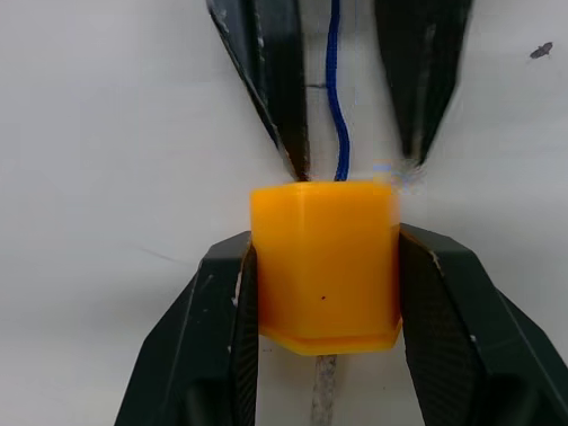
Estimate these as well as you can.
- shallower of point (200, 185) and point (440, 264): point (440, 264)
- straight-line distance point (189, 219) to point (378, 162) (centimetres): 4.8
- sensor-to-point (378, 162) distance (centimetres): 10.8
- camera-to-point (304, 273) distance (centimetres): 8.2
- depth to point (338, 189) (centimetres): 8.4
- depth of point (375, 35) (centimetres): 11.1
